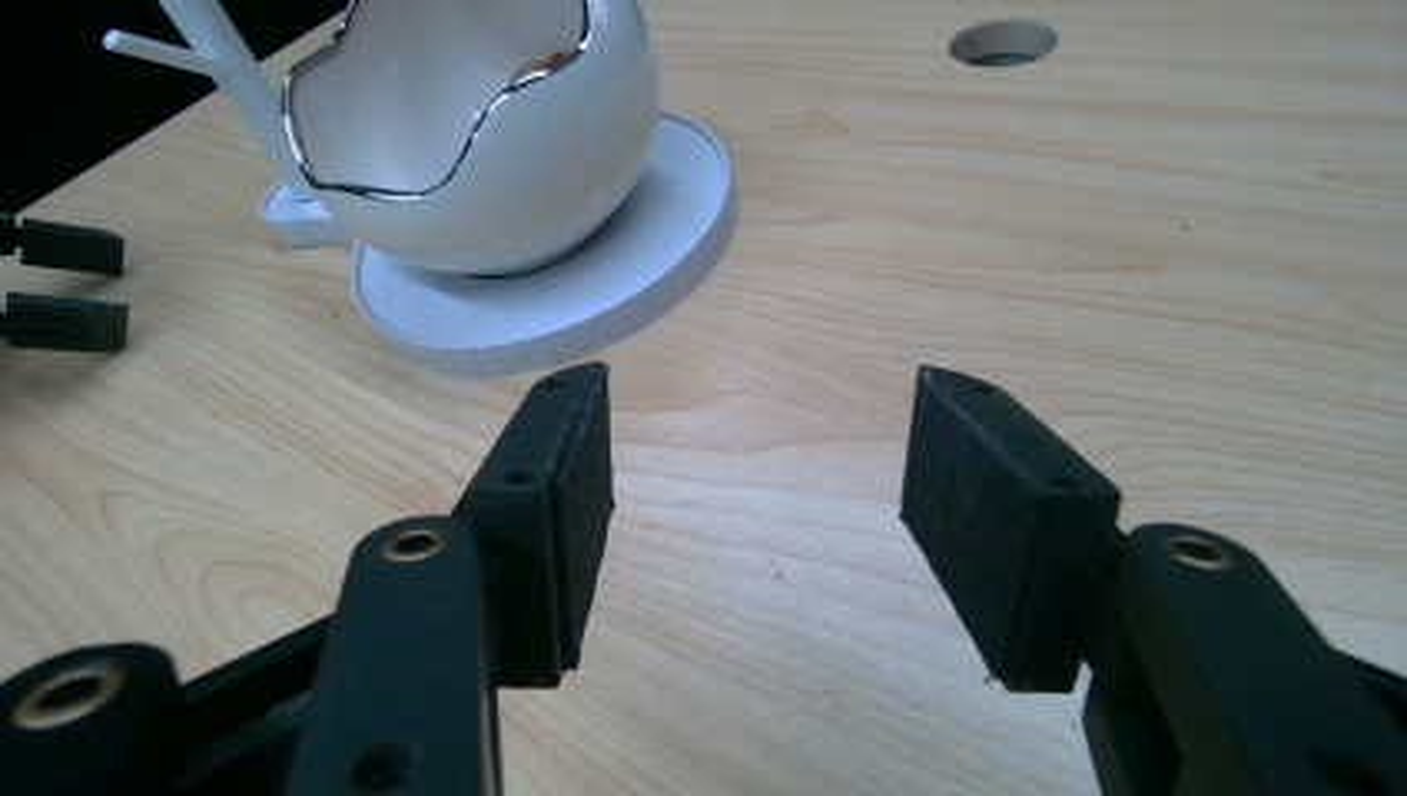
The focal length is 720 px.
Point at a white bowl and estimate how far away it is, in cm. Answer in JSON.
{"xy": [446, 107], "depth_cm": 31.1}
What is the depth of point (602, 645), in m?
0.190
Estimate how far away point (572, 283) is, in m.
0.272
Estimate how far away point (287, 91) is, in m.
0.262
